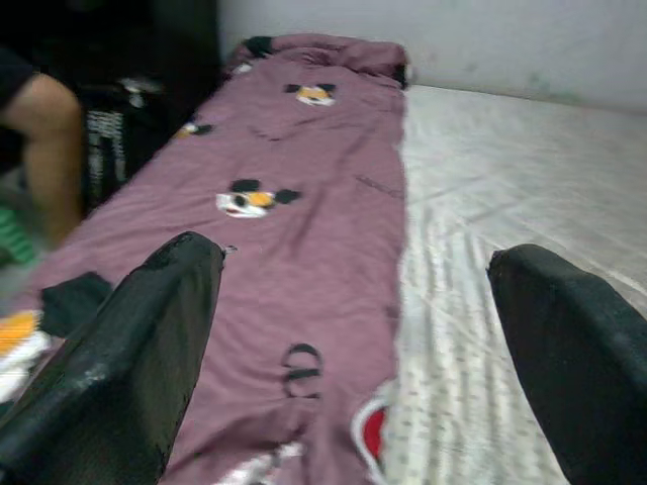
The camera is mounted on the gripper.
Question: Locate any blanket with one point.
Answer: (304,202)

